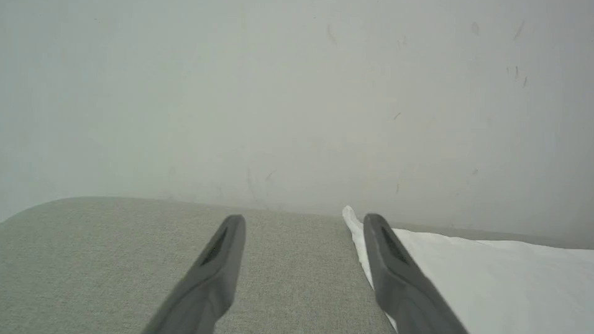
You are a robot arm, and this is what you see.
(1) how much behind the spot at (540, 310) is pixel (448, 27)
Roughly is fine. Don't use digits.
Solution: sixteen centimetres
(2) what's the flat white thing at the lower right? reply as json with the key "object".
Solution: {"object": "white cloth or sheet-like material"}
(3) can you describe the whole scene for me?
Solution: two dark gripper fingers reach up from the bottom of the view over a grey, textured surface. something white and flat, like a cloth, lies on the right side. behind it all is a plain pale wall with some scuff marks.
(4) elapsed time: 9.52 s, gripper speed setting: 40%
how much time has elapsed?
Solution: 9.52 seconds have elapsed.
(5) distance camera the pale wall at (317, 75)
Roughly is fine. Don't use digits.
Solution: forty-six centimetres
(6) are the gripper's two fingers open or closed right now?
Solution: open, with a gap between them
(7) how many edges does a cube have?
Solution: twelve edges
